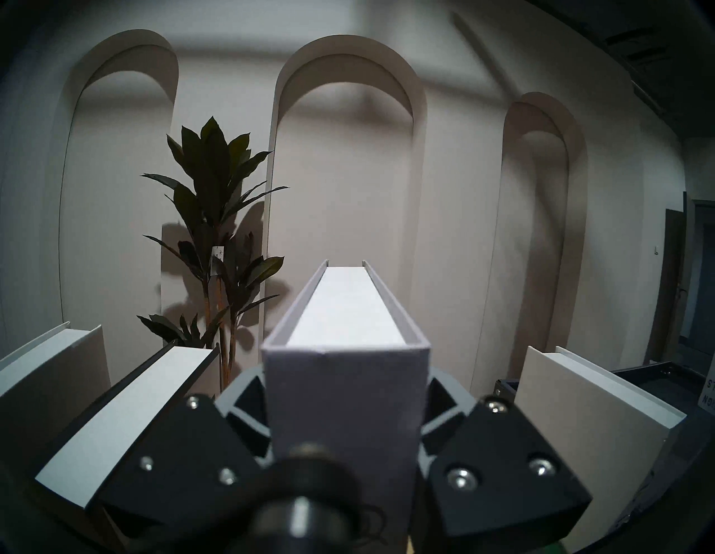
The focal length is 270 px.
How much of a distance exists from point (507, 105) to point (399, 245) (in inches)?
41.93

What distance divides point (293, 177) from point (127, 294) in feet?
3.795

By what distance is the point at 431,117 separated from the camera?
138.3cm

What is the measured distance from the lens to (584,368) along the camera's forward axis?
22.1 centimetres

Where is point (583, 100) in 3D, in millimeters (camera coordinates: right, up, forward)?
(1674, 1262, 1544)

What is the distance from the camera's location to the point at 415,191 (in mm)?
1505

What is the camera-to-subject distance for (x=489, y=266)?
5.115 ft

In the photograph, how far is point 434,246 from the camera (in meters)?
1.483

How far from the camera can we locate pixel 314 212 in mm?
1534

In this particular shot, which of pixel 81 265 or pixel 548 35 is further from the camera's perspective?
pixel 548 35

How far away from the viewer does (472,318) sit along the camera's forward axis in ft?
5.203

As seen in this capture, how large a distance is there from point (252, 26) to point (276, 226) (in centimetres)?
104.9

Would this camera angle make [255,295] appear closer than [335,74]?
Yes

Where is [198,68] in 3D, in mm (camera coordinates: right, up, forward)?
(-749, 1018, 1142)

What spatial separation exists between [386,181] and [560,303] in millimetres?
1568

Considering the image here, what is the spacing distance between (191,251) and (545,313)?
92.26 inches

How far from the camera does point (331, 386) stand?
64mm

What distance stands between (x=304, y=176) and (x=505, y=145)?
134.4 cm

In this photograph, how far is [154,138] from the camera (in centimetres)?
131.2

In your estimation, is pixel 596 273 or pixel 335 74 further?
pixel 596 273

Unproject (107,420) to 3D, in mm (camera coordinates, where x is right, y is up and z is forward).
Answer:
(-127, -76, 114)
